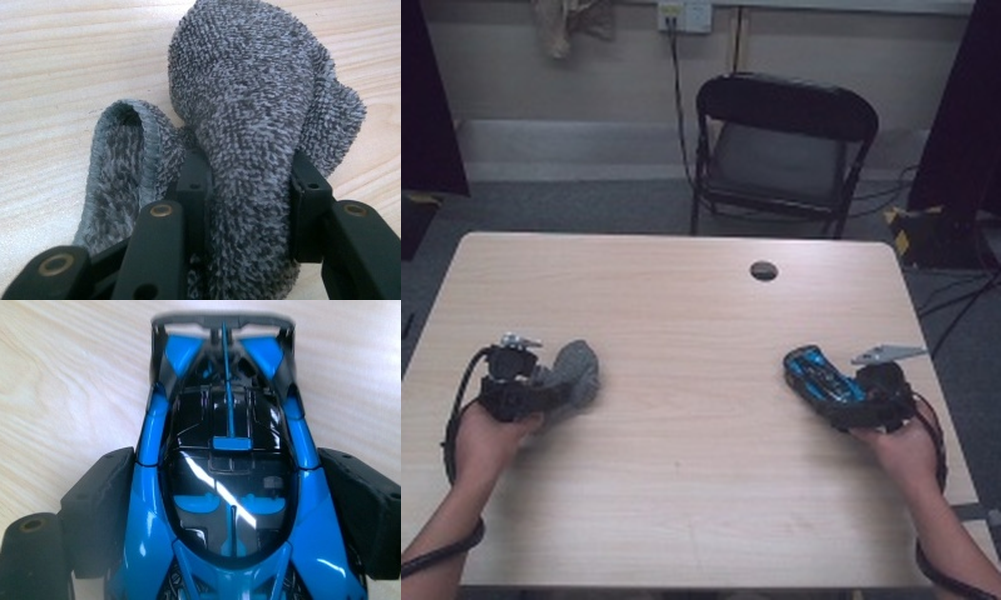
What's the depth of the spot at (x=357, y=29) in this frame? 0.185 meters.
Range to the spot at (x=6, y=21)? Depth: 0.148 meters.
how far away is the grey knitted sock at (x=252, y=107) from the camera in this shot The depth is 0.078 meters.
Is the spot at (x=313, y=257) at a shallower depth than the spot at (x=400, y=170)? Write 1 for yes and 0 for no. 1
